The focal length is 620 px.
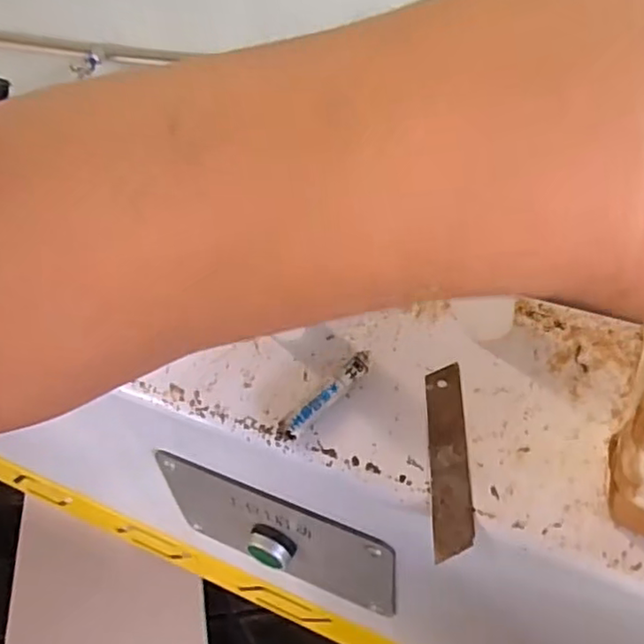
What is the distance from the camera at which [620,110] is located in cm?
8.4

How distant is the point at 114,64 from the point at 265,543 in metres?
1.777

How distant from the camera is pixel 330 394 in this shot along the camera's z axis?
0.304 meters

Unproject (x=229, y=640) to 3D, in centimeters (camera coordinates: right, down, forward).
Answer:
(-10.0, 34.4, 67.5)

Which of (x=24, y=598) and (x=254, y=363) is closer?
(x=254, y=363)

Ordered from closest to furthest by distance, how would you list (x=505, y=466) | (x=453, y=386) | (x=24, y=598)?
1. (x=505, y=466)
2. (x=453, y=386)
3. (x=24, y=598)

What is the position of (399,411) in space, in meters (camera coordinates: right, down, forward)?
(0.038, 0.044, 0.306)

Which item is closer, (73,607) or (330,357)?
(330,357)

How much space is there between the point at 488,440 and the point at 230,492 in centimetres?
14.9

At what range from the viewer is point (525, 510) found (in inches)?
10.48

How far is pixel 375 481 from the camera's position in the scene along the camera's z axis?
284 millimetres

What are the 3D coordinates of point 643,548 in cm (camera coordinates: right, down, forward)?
(12.9, 9.1, 25.0)

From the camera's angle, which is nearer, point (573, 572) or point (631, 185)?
point (631, 185)

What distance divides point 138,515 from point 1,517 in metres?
0.383

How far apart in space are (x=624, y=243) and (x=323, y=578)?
33.2cm

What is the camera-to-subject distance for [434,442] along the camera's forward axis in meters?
0.293

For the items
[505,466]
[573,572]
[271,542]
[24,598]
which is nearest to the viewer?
[573,572]

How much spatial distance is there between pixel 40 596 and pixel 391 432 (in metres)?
0.614

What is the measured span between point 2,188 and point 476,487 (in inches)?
8.58

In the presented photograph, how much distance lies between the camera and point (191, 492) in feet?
1.250

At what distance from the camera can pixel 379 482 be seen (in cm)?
28.3

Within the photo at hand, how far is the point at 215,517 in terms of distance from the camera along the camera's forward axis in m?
0.386

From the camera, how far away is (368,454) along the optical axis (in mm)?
291
